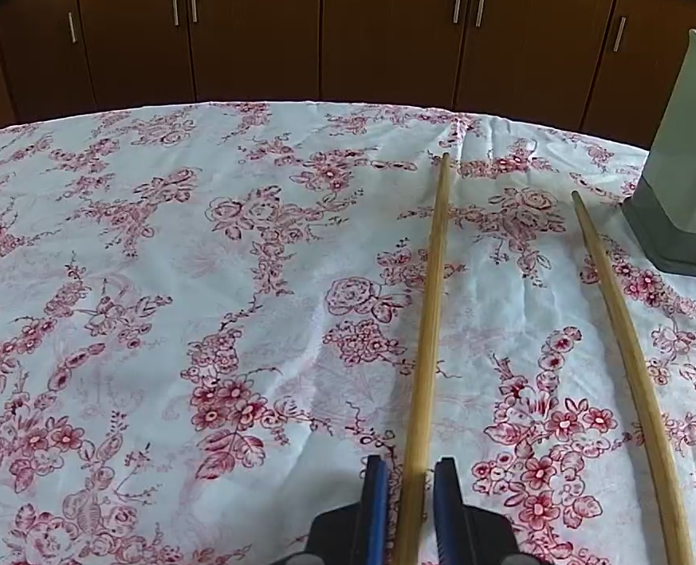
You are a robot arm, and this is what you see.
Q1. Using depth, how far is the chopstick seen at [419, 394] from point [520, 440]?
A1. 34 mm

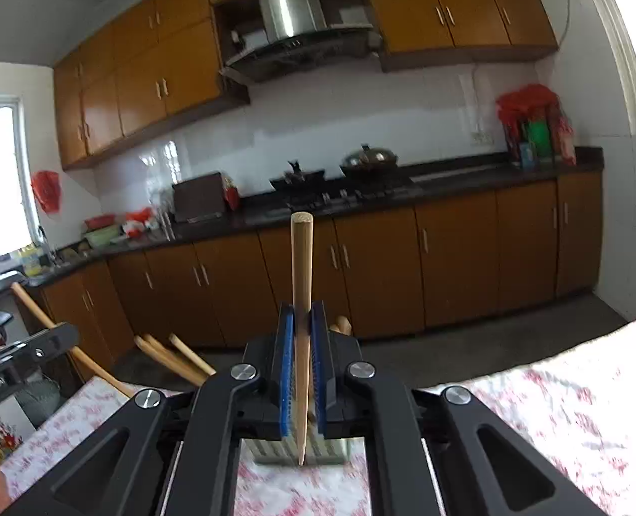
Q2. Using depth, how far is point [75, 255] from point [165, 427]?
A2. 2601 mm

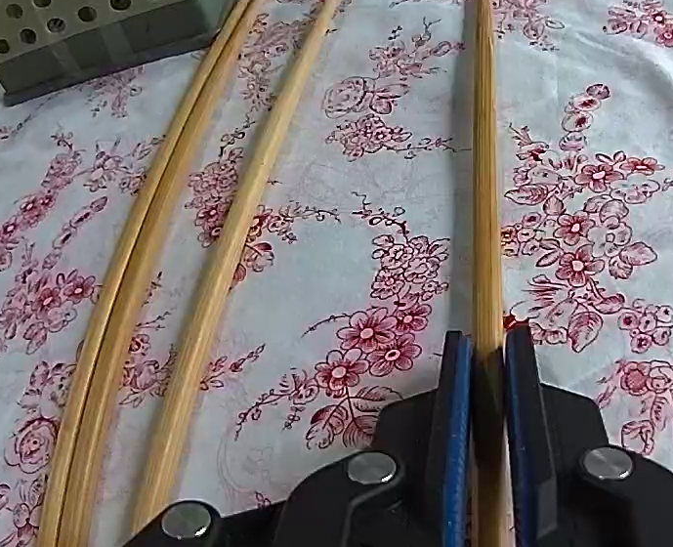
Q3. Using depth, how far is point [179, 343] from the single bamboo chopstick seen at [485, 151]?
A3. 101 mm

